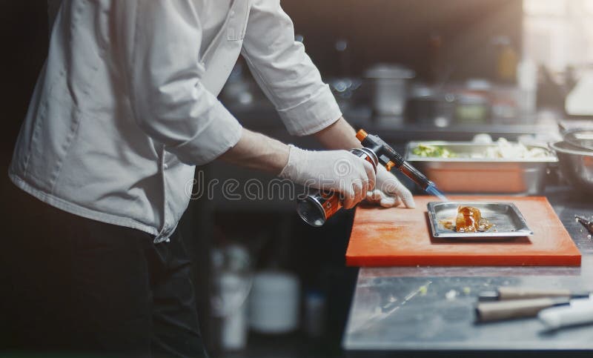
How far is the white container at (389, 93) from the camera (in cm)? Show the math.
Edge pixels: (389, 64), (389, 117)
Actual size ≈ 24.1 cm
Size in pixels = 117 − 64 = 53 px
Focal length ≈ 680 px
Distance = focal length × actual size / size in pixels = 680 × 24.1 / 53 = 309.2 cm
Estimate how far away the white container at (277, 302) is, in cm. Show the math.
Edge pixels: (274, 271), (274, 334)
Actual size ≈ 27.4 cm
Size in pixels = 334 − 271 = 63 px
Distance = focal length × actual size / size in pixels = 680 × 27.4 / 63 = 295.7 cm
